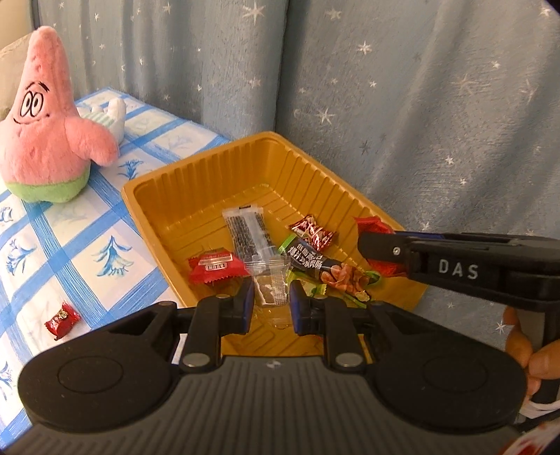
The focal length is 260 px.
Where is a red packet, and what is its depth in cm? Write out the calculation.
Pixel: (216, 264)
Endpoints: (192, 269), (241, 260)
Size in pixels = √((241 - 192)² + (269 - 260)²) = 50 px
Actual size ≈ 4.4 cm
Depth = focal length · actual size / size in pixels = 260 · 4.4 / 50 = 22.9 cm
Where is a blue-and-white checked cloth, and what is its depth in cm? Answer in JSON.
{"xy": [80, 251], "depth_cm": 24.7}
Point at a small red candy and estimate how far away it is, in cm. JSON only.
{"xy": [63, 321], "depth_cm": 17.8}
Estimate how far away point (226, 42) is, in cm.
29.9
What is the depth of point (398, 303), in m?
0.201
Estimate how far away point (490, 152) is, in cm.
23.3
